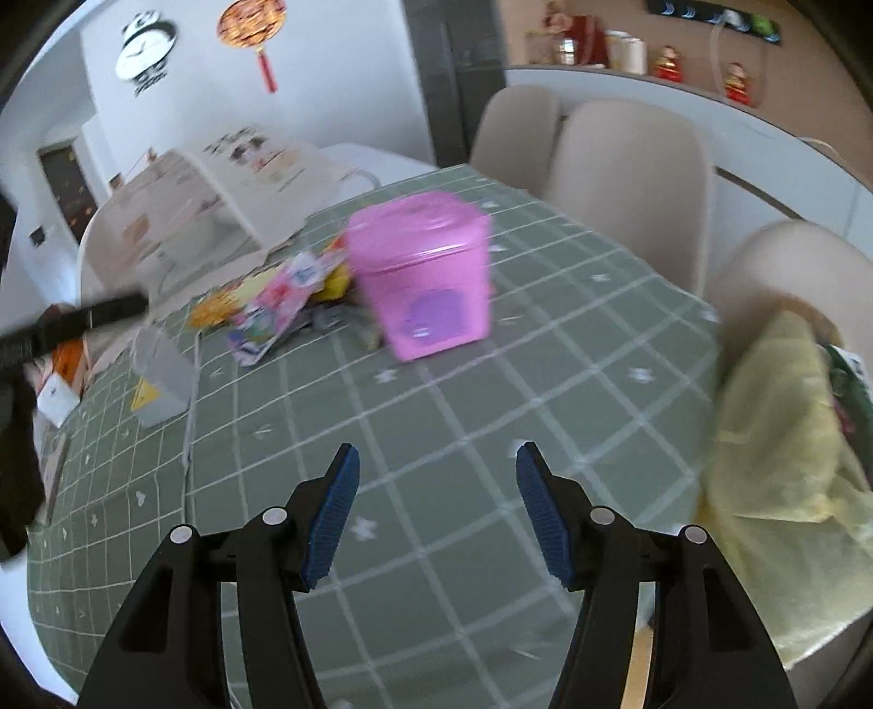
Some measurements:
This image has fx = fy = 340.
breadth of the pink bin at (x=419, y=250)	0.074 m
